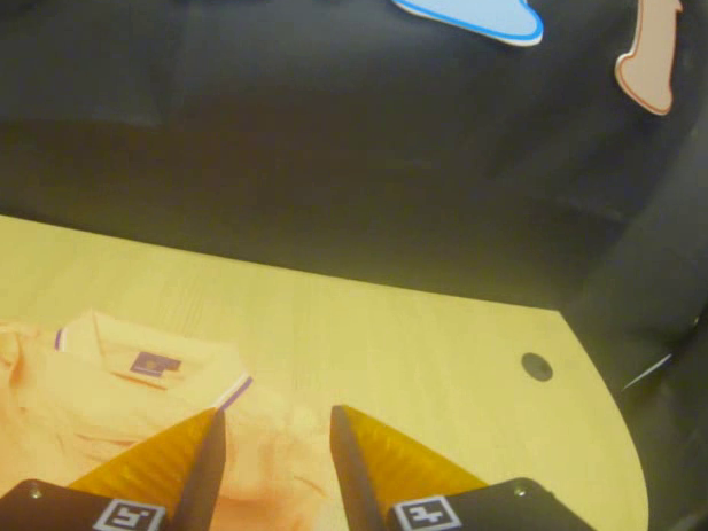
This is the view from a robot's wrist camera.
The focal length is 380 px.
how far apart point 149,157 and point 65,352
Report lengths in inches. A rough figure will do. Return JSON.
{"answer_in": 9}
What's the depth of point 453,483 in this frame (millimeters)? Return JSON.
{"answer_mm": 86}
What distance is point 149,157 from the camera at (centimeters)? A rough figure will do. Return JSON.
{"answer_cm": 33}
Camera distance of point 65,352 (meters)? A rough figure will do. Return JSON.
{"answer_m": 0.23}
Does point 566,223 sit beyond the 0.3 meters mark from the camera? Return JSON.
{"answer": true}
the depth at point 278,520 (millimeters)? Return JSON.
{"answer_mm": 186}
